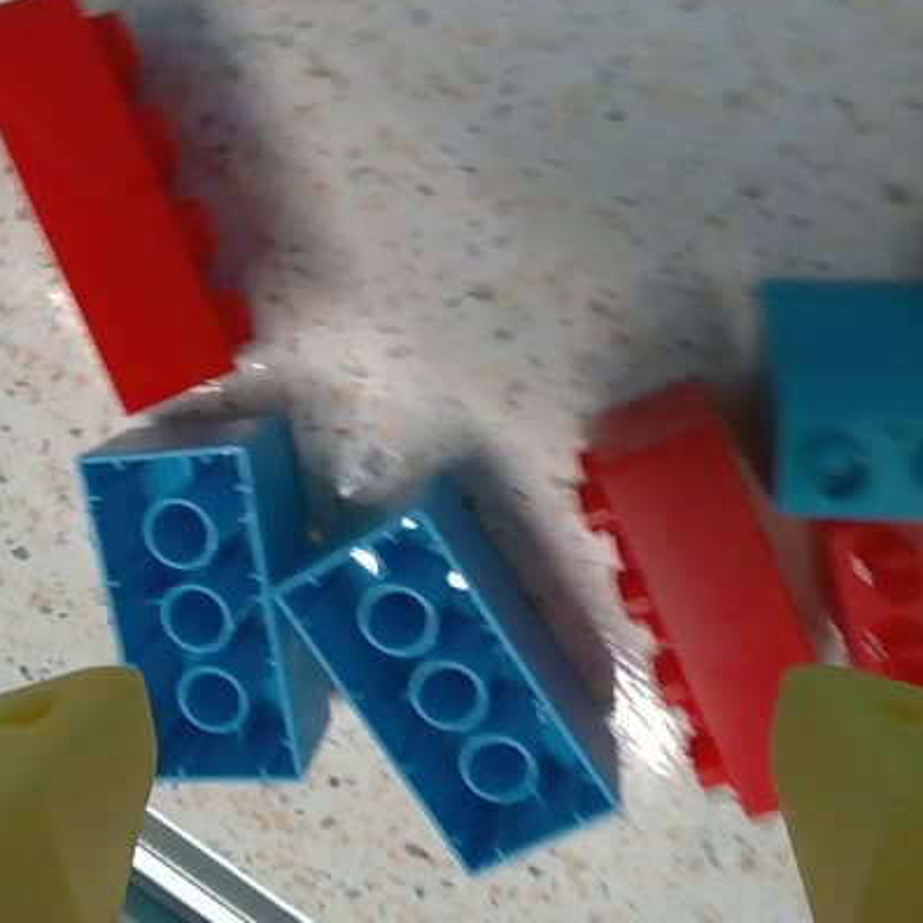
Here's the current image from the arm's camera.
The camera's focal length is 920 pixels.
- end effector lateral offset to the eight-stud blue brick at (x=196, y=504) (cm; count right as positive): -4
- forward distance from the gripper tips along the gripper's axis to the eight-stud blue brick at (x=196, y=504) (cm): 6
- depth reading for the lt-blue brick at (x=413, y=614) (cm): 16
